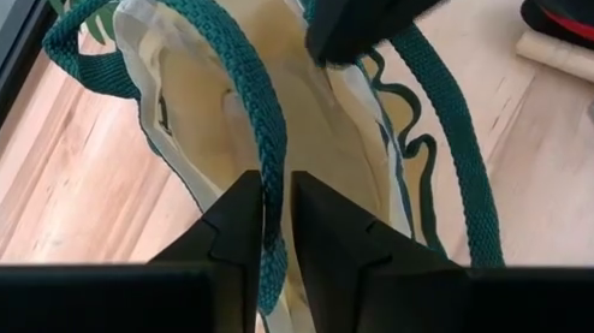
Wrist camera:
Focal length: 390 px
Say whether I should move up or down, in my camera's view, to point at the green woven loop handle near 268,171. Use a full sentence.
Seen from the hand camera, aiming at the green woven loop handle near 268,171 calls for a shift up.

